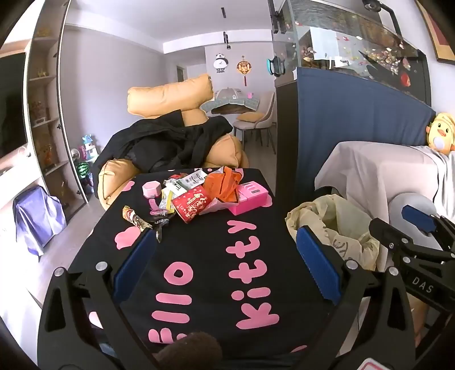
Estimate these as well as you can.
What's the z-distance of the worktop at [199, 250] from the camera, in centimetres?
35 centimetres.

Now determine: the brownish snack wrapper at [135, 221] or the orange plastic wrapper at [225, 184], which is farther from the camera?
The orange plastic wrapper.

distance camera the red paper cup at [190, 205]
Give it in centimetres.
40 centimetres.

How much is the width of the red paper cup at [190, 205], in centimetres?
6 centimetres.

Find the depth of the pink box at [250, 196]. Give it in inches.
18 inches.

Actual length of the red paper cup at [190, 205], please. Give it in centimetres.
8 centimetres.

